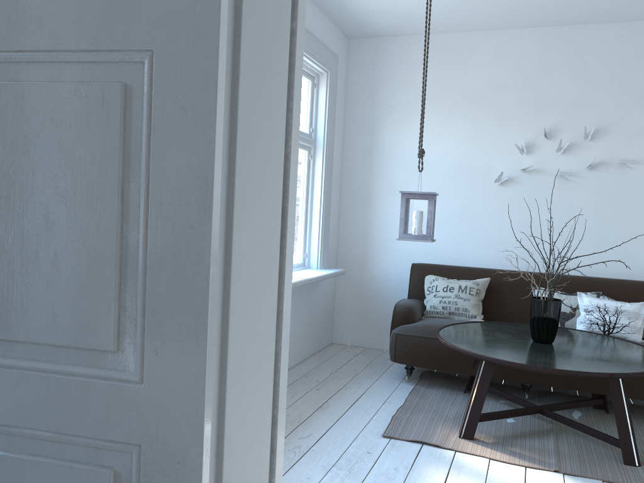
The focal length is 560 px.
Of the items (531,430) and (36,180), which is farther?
(531,430)

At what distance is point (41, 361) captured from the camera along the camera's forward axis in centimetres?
107

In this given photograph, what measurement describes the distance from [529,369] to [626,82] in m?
2.73

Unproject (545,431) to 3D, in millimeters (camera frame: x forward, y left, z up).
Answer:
(3284, -1317, -1060)

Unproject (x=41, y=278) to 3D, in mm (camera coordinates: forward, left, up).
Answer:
(1056, 531, -51)

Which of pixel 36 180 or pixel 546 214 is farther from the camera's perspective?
pixel 546 214

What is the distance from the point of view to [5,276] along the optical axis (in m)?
1.07

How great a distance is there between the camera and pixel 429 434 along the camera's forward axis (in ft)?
10.2

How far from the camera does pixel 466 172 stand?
4.76 meters

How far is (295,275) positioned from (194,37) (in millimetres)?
3150

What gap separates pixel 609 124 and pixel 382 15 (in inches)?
78.2

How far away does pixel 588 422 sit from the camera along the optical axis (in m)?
3.48

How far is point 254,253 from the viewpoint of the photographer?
3.76 ft

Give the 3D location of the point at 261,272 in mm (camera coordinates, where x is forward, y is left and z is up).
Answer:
(1181, 129, -44)

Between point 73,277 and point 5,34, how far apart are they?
0.47 meters

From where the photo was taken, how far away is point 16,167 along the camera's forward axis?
1.05m

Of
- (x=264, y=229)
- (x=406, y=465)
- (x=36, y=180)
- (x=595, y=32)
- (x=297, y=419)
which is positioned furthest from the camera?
(x=595, y=32)

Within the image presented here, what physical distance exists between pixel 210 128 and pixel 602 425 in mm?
3381

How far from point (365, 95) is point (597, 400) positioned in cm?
310

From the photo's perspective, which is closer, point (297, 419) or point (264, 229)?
point (264, 229)

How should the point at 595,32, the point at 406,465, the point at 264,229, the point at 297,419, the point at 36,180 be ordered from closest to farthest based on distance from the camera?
the point at 36,180 → the point at 264,229 → the point at 406,465 → the point at 297,419 → the point at 595,32

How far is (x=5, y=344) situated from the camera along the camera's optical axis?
3.57 ft

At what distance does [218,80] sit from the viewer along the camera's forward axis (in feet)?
3.17
